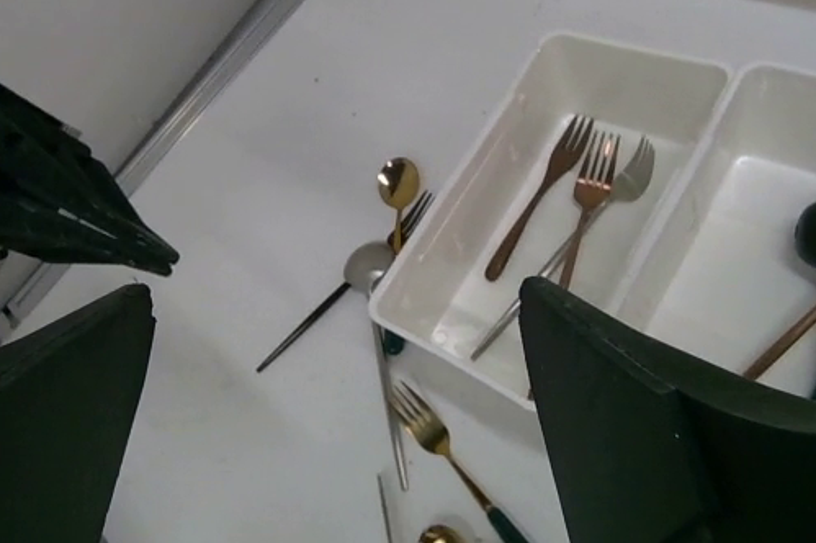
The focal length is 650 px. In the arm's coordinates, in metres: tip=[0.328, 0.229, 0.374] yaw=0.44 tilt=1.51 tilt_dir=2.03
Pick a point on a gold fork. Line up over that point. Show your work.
Gold fork: at (592, 188)
Going straight down, the gripper lands at: (559, 535)
Gap right in the picture ≈ 0.074 m
Gap up in the picture ≈ 0.237 m
Picture right, in the arm's axes = (cos(yaw), sin(yaw)) = (cos(0.44), sin(0.44)) = (0.905, 0.426)
Picture up, in the arm's axes = (-sin(yaw), cos(yaw)) = (-0.426, 0.905)
Move = gap right * picture right + gap up * picture up = 0.074 * (0.905, 0.426) + 0.237 * (-0.426, 0.905) = (-0.034, 0.246) m
Target = tip + move = (0.328, 0.229) + (-0.034, 0.246) = (0.294, 0.475) m
Length of the move = sqrt((-0.034)^2 + 0.246^2) = 0.248 m
Lined up before moving (within 0.02 m)? 0.248 >= 0.02, so no
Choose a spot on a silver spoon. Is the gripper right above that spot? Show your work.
Silver spoon: at (367, 264)
Going straight down, the gripper lands at: (559, 535)
Gap right in the picture ≈ -0.119 m
Gap up in the picture ≈ 0.220 m
Picture right, in the arm's axes = (cos(yaw), sin(yaw)) = (cos(0.44), sin(0.44)) = (0.905, 0.426)
Picture up, in the arm's axes = (-sin(yaw), cos(yaw)) = (-0.426, 0.905)
Move = gap right * picture right + gap up * picture up = -0.119 * (0.905, 0.426) + 0.220 * (-0.426, 0.905) = (-0.201, 0.148) m
Target = tip + move = (0.328, 0.229) + (-0.201, 0.148) = (0.127, 0.377) m
Length of the move = sqrt((-0.201)^2 + 0.148^2) = 0.250 m
Lined up (within 0.02 m)? 0.250 >= 0.02, so no
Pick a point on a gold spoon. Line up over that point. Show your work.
Gold spoon: at (399, 177)
Going straight down, the gripper lands at: (559, 535)
Gap right in the picture ≈ -0.082 m
Gap up in the picture ≈ 0.295 m
Picture right, in the arm's axes = (cos(yaw), sin(yaw)) = (cos(0.44), sin(0.44)) = (0.905, 0.426)
Picture up, in the arm's axes = (-sin(yaw), cos(yaw)) = (-0.426, 0.905)
Move = gap right * picture right + gap up * picture up = -0.082 * (0.905, 0.426) + 0.295 * (-0.426, 0.905) = (-0.200, 0.232) m
Target = tip + move = (0.328, 0.229) + (-0.200, 0.232) = (0.128, 0.461) m
Length of the move = sqrt((-0.200)^2 + 0.232^2) = 0.306 m
Lined up before moving (within 0.02 m)? 0.306 >= 0.02, so no
